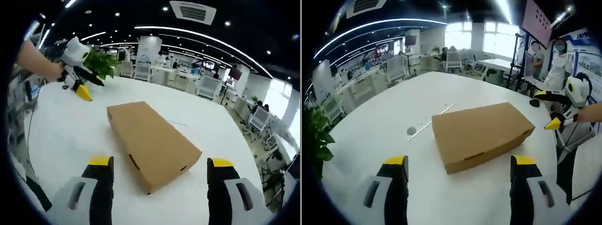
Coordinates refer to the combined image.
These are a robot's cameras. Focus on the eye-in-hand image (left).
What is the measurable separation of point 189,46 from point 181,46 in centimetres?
50.3

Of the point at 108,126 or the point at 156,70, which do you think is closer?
the point at 108,126

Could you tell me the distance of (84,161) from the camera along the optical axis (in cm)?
20.6

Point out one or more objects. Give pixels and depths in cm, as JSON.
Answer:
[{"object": "green potted plant", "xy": [100, 63], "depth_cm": 52.5}]

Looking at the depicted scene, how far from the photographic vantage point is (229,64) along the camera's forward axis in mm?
4478

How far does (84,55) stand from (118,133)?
241mm

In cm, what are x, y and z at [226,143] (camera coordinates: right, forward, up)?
(35.8, 40.4, -14.9)

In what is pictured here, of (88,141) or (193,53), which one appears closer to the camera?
(88,141)

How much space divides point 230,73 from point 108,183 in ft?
12.039

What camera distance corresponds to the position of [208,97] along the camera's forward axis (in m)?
2.213

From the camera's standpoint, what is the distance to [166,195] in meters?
0.188

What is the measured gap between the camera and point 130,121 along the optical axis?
0.904 ft

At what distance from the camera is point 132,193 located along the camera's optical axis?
0.179m

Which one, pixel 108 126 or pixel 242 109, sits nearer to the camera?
pixel 108 126

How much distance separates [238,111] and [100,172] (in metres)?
4.668

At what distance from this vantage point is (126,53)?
4.956 m

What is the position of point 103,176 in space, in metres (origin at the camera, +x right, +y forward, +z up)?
(-0.046, 0.062, -0.053)

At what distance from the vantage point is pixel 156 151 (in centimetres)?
20.0
